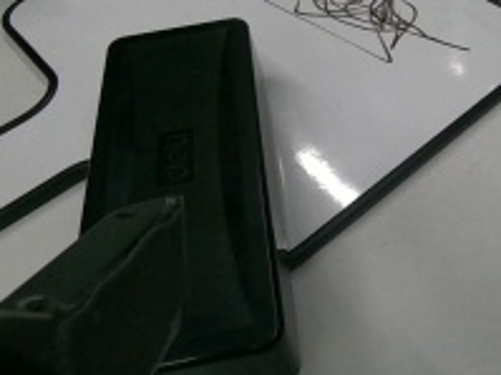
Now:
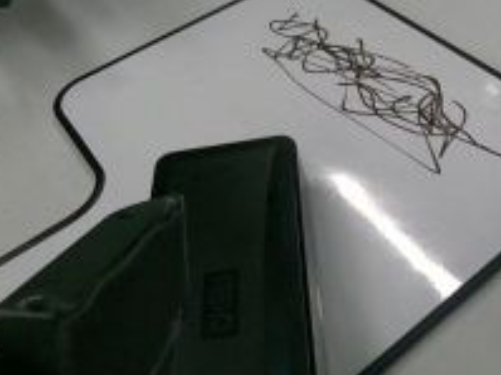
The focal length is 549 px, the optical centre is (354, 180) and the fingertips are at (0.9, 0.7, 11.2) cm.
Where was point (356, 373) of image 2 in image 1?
[313, 230]
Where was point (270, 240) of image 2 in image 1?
[223, 100]
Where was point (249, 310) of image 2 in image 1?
[204, 162]
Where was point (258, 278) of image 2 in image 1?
[212, 134]
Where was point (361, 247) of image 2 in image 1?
[316, 125]
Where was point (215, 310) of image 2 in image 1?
[170, 163]
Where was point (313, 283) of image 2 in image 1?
[268, 148]
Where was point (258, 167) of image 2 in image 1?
[210, 44]
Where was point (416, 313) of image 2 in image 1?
[371, 176]
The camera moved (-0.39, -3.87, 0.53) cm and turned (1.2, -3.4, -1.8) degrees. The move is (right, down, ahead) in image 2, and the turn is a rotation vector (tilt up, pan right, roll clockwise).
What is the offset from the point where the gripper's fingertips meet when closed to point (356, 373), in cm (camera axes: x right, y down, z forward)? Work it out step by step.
In image 1: (313, 230)
Lens distortion: small
With the camera's turn undone = (313, 230) rotated by (-1.2, 3.4, 1.8) degrees = (344, 241)
Parallax in y = 241 - 373 = -132 px
Pixels from centre = 241 - 180 = 61 px
Depth = (focal length · move down - pixels from centre · move ahead) / parallax = (549 · (-3.87) - 61 · 0.53) / (-132) = (-2124.63 - 32.33) / (-132) = -2156.96 / (-132) = 16.3 cm
Right of the camera = (x - centre x) · depth / focal length = (356 - 354) · 16.3 / 549 = 0.1 cm
Down from the camera = (y - centre y) · depth / focal length = (373 - 180) · 16.3 / 549 = 5.7 cm
Offset = (right, down, depth) - fingertips = (0.1, 5.7, 16.3) - (0.9, 0.7, 11.2) = (-0.8, 5.0, 5.1) cm
If I closed now, would that point be between the fingertips? no
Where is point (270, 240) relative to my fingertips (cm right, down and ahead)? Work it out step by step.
In image 1: (223, 100)
Lens distortion: small
With the camera's turn undone = (223, 100) rotated by (-1.2, 3.4, 1.8) degrees = (260, 109)
Parallax in y = 109 - 240 = -131 px
Pixels from centre = 109 - 180 = -71 px
Depth = (focal length · move down - pixels from centre · move ahead) / parallax = (549 · (-3.87) - (-71) · 0.53) / (-131) = (-2124.63 - (-37.63)) / (-131) = -2087 / (-131) = 15.9 cm
Right of the camera = (x - centre x) · depth / focal length = (270 - 354) · 15.9 / 549 = -2.4 cm
Down from the camera = (y - centre y) · depth / focal length = (240 - 180) · 15.9 / 549 = 1.7 cm
Offset = (right, down, depth) - fingertips = (-2.4, 1.7, 15.9) - (0.9, 0.7, 11.2) = (-3.3, 1.0, 4.7) cm
If I closed now, would that point be between the fingertips? no
